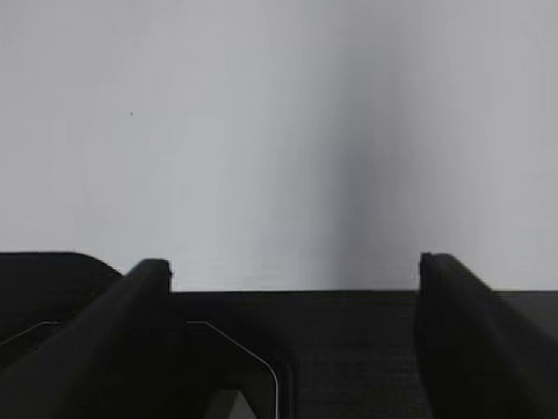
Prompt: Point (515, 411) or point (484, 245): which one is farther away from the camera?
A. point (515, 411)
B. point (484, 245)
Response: B. point (484, 245)

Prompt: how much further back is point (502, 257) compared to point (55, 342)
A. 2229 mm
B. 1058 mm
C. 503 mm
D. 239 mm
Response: D. 239 mm

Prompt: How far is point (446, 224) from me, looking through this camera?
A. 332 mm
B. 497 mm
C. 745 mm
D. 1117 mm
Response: A. 332 mm

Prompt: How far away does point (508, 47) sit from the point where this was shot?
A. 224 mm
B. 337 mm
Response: B. 337 mm

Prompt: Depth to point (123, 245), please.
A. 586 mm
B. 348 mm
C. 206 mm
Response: B. 348 mm

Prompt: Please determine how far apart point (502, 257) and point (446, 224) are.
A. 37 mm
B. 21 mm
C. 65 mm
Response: A. 37 mm

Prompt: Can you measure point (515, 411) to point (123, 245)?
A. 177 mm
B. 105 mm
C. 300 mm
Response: C. 300 mm

